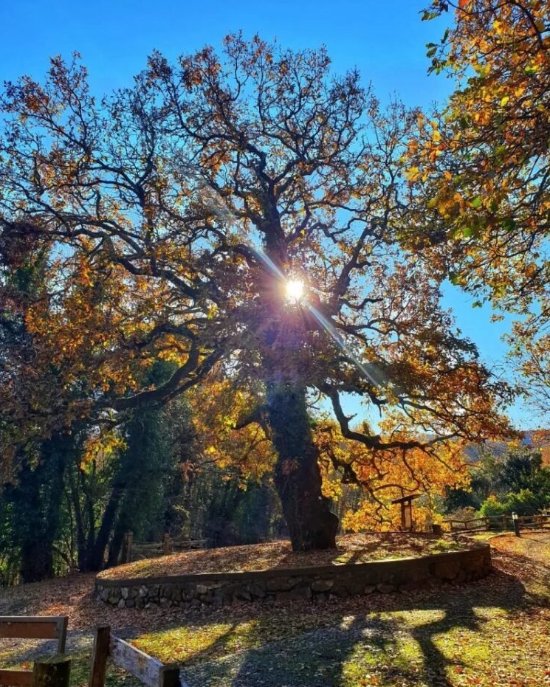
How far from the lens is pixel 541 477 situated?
3615 centimetres

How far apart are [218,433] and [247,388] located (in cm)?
357

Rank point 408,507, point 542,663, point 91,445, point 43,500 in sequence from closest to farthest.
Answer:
point 542,663
point 91,445
point 408,507
point 43,500

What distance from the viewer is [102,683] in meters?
4.08

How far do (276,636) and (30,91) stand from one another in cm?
1313

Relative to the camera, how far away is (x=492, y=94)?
4719 mm

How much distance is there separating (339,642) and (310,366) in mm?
5732

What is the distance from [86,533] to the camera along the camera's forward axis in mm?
28177

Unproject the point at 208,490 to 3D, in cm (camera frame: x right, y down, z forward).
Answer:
(-448, 991, 3286)

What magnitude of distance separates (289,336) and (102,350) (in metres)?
5.33

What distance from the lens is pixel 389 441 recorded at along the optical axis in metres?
16.4

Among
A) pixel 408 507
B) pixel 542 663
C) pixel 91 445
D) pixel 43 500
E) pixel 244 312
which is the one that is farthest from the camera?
pixel 43 500

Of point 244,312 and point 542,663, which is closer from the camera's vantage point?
point 542,663

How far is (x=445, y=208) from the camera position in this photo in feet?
15.7

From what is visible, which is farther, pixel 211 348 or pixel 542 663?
pixel 211 348

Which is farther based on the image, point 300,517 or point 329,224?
point 329,224

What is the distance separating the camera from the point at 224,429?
52.4 ft

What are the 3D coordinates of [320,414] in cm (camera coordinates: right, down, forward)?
(161, 249, 1713)

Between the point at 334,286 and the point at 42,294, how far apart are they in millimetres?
8215

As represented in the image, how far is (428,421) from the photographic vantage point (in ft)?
50.2

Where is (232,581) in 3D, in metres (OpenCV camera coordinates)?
(-0.92, 5.08, 10.41)

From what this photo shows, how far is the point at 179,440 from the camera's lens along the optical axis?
27.9 m

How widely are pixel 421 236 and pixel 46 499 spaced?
67.1ft
